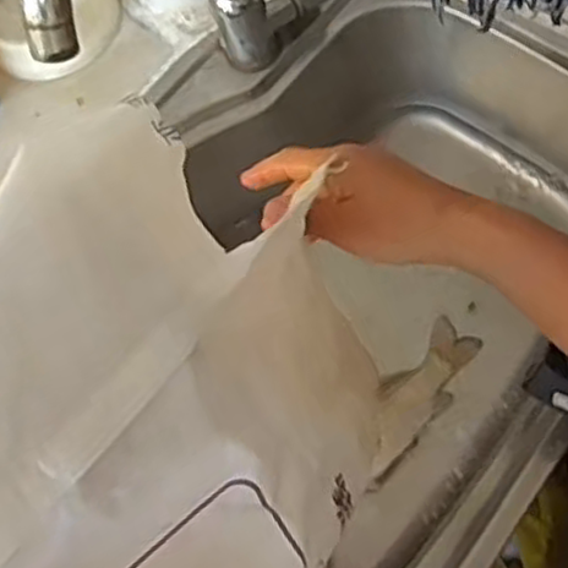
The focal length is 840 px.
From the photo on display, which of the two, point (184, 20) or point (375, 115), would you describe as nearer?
point (184, 20)

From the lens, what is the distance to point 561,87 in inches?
26.46

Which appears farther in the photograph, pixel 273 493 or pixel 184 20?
pixel 184 20

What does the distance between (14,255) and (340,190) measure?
21.3 centimetres

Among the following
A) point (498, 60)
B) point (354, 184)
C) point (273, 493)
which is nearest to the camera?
point (273, 493)

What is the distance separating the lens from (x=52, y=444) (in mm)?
291

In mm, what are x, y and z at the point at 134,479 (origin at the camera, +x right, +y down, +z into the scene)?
(-50, 66, 313)

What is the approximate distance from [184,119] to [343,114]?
217 millimetres

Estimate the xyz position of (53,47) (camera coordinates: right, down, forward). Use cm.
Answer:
(-11.0, -11.5, 41.5)

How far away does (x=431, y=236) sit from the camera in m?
0.450

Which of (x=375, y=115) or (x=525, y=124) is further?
(x=375, y=115)

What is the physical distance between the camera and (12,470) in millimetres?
283

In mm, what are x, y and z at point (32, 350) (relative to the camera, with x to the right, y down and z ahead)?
(-81, 20, 297)

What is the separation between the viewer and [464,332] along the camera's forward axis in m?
0.764

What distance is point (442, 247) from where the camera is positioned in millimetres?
450

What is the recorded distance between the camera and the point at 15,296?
0.299m

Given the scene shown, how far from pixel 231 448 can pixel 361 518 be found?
0.410m

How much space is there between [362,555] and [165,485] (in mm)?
437

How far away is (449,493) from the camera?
701mm

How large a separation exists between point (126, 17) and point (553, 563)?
0.920m

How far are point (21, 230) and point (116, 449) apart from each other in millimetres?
82

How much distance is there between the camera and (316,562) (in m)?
0.380

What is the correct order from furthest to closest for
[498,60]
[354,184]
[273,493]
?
1. [498,60]
2. [354,184]
3. [273,493]
